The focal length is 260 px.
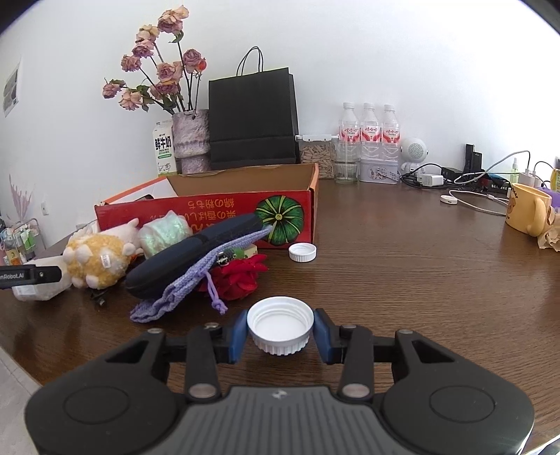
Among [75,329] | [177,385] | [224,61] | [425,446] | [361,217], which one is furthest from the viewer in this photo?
[224,61]

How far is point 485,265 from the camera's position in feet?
0.79

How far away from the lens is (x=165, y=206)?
30.0 centimetres

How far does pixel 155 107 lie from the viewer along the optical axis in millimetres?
784

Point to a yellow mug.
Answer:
[525, 210]

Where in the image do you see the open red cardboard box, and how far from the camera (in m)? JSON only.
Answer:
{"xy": [210, 210], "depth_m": 0.295}

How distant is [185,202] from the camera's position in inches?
11.56

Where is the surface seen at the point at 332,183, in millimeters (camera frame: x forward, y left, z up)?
(635, -131, 175)

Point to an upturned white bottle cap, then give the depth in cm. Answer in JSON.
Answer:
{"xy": [280, 322], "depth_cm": 13.4}

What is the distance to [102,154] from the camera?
906 mm

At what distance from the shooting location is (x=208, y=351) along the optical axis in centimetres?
7.6

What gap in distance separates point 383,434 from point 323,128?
2.676 feet

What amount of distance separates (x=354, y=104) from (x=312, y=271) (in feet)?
2.11

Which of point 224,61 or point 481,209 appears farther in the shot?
point 224,61

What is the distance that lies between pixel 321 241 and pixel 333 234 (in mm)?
27

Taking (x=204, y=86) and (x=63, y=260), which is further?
(x=204, y=86)

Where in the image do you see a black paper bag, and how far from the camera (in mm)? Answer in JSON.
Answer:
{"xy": [252, 123], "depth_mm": 662}

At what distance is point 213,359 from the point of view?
0.07 m

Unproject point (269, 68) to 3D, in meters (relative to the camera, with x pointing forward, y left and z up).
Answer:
(0.670, 0.035, 0.580)

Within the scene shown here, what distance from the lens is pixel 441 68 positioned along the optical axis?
549mm

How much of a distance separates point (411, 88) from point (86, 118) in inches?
52.59
